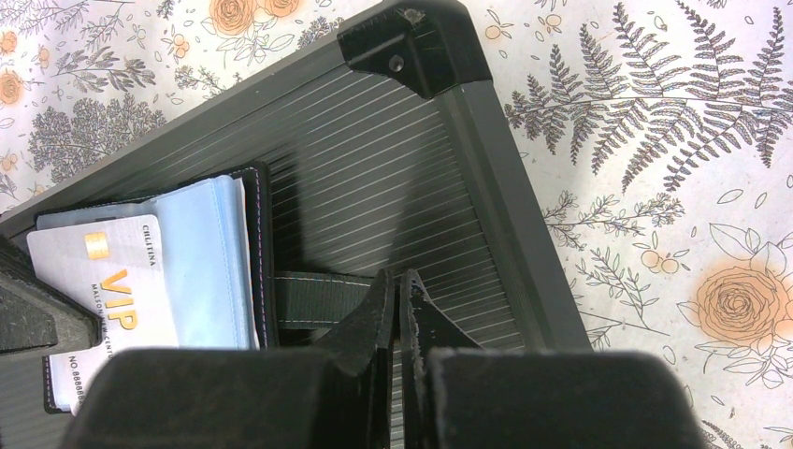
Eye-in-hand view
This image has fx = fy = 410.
Compared with the jaws, the pale credit card at x=97, y=259 is off to the left.
The forward offset of the pale credit card at x=97, y=259 from the gripper's fingertips along the gripper's axis is 2.5 cm.
